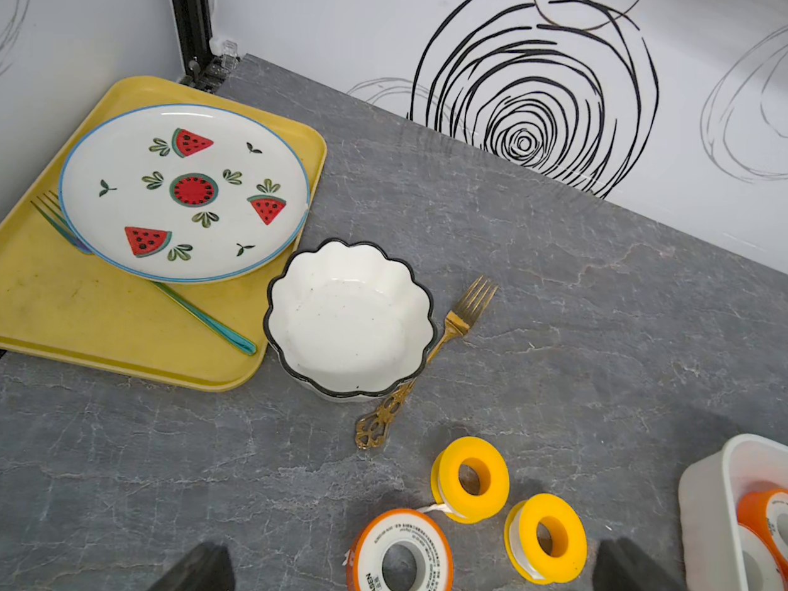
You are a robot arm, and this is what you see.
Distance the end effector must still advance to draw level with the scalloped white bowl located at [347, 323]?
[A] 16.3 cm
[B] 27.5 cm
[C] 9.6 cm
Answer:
B
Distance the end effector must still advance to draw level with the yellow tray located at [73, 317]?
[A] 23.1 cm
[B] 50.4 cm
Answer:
A
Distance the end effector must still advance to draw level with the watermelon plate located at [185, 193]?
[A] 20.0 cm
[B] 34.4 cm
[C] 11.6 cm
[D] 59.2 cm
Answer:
B
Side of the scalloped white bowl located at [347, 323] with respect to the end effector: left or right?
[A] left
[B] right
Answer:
A
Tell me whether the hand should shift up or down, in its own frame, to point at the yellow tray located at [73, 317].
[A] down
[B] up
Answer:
A
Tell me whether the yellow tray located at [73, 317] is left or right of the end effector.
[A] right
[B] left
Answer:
B
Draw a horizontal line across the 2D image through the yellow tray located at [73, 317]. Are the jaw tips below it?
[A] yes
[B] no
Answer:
A
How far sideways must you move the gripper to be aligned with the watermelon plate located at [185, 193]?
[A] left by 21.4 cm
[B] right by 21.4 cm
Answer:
A
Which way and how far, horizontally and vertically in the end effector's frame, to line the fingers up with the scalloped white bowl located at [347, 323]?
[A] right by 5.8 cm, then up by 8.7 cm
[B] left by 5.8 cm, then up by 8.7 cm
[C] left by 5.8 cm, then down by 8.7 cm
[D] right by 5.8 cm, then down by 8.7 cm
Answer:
C
